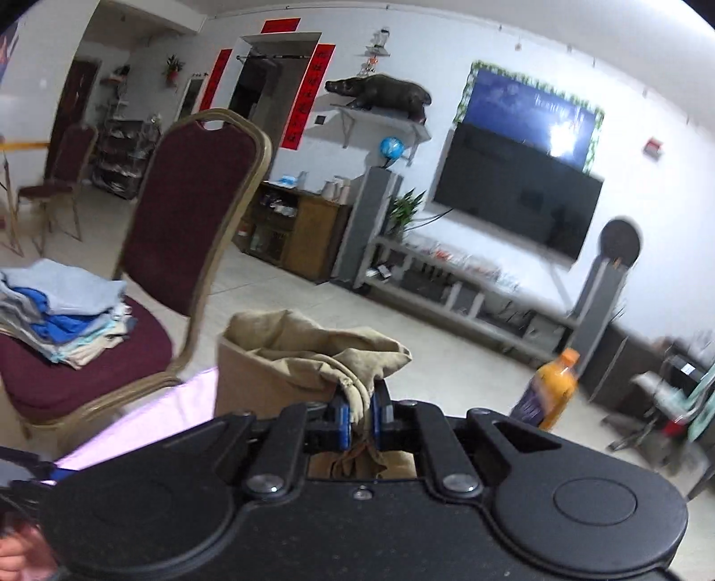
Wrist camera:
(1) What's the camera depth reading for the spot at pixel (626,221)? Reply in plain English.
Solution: Around 1.8 m.
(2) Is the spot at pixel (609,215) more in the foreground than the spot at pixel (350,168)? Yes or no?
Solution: Yes.
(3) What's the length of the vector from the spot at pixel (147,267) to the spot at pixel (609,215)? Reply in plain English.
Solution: About 2.7 m.
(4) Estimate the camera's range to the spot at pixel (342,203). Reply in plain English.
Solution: Looks like 2.4 m.
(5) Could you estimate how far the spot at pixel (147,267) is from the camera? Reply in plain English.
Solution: About 0.6 m.
